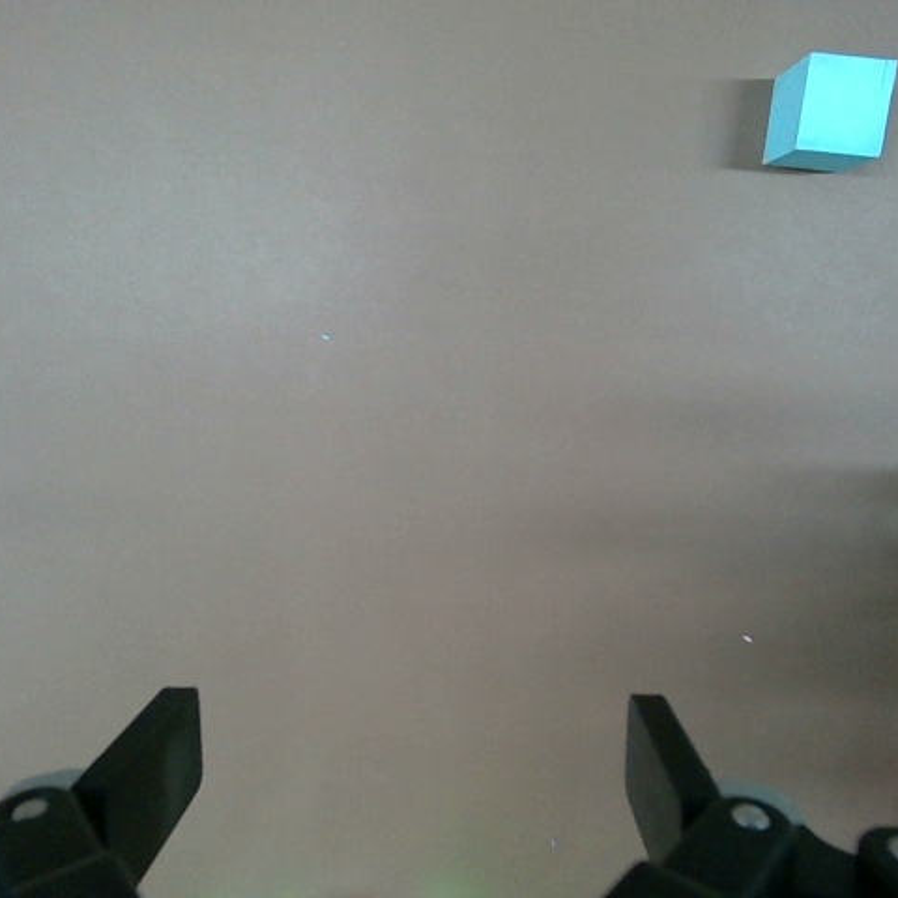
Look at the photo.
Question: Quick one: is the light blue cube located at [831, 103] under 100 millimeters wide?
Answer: Yes

